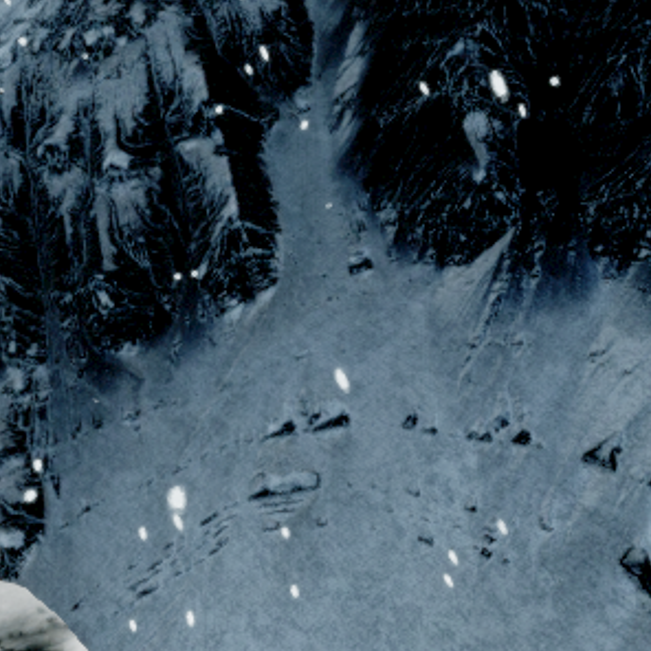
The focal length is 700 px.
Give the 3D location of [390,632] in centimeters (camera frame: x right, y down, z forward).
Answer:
(34, 159, 344)

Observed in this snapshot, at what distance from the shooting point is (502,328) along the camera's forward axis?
4.20m

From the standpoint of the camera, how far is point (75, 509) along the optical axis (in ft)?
15.5

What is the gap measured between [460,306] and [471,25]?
1945 mm

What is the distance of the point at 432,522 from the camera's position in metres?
3.71

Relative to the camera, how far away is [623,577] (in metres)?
3.14

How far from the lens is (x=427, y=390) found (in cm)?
422

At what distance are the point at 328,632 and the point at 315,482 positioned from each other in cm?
88

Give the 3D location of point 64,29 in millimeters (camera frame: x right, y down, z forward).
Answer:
(-2316, -2619, 7059)

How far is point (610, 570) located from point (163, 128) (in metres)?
4.69

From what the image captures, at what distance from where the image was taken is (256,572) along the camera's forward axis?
394 centimetres

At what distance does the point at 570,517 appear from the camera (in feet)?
11.2

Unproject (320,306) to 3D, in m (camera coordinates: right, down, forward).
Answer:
(-0.02, -0.10, 4.86)

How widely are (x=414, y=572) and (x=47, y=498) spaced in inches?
103

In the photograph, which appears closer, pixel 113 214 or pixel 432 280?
pixel 432 280

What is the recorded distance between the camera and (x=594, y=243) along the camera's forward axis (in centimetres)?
416

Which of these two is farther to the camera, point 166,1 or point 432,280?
point 166,1

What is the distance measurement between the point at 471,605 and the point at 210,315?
9.21ft

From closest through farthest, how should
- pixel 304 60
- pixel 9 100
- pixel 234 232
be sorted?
pixel 234 232
pixel 304 60
pixel 9 100

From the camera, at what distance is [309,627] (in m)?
3.62

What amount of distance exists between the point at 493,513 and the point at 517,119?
2.60m

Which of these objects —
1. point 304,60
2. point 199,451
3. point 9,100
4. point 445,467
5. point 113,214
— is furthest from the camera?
point 9,100

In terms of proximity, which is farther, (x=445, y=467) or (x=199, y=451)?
(x=199, y=451)
